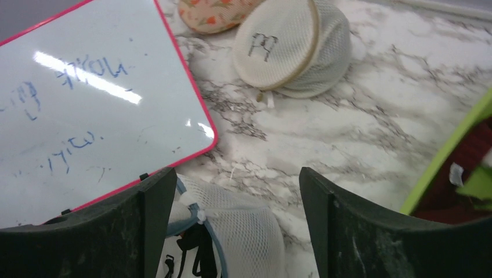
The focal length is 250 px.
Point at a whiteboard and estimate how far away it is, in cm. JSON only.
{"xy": [105, 117], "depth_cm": 40.0}
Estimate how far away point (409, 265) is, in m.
0.056
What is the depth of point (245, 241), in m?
0.239
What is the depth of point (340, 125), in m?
0.382
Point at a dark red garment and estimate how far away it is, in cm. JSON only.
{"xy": [445, 207], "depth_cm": 28.3}
